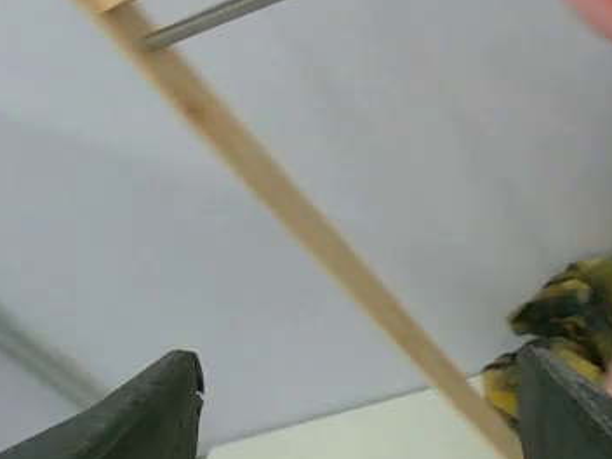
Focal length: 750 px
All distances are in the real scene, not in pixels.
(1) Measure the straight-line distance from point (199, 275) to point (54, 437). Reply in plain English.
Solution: My estimate is 791 mm.
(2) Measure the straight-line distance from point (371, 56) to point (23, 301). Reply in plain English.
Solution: My estimate is 596 mm.
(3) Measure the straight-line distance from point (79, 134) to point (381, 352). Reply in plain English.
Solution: My estimate is 416 mm.
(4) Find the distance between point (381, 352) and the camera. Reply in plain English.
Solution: Close to 897 mm.
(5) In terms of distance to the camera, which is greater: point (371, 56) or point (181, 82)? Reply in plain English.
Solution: That would be point (371, 56).
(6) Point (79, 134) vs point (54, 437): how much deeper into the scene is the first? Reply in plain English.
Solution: That's about 687 mm.
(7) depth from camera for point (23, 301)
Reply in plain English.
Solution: 998 mm or so.
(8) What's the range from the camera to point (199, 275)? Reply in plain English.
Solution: It's roughly 886 mm from the lens.
